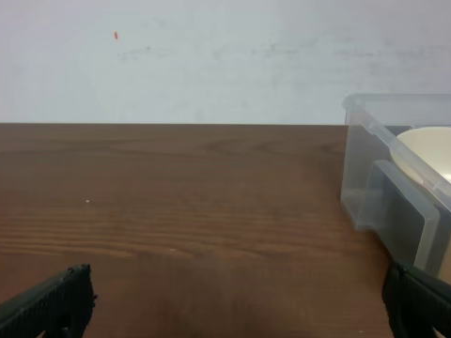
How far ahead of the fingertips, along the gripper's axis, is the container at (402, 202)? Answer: about 0.160 metres
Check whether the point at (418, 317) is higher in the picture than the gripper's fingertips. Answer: no
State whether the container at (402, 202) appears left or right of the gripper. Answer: right
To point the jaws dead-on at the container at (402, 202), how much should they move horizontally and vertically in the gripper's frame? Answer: right 0.152 metres and down 0.074 metres
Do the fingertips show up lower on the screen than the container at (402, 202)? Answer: yes
